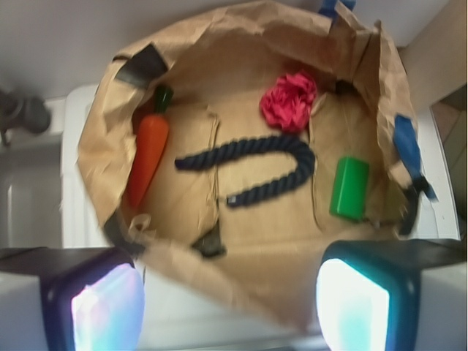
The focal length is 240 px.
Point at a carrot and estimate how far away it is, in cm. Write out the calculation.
Position in the image: (148, 155)
Endpoints: (135, 208), (163, 85)
Apparent span = √((163 − 135)² + (208 − 85)²) = 126 px
Real span ≈ 13.1 cm
Distance = focal length × real span / apparent span = 240 × 13.1 / 126 = 25.0 cm
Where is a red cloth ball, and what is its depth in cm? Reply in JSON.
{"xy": [289, 101], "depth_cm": 23.9}
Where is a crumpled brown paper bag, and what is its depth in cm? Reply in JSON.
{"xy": [241, 44], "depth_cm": 22.9}
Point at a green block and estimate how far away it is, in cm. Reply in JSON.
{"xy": [349, 188], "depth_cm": 24.1}
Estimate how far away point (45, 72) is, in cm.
24.5
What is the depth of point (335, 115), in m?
0.27
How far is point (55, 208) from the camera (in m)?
0.32
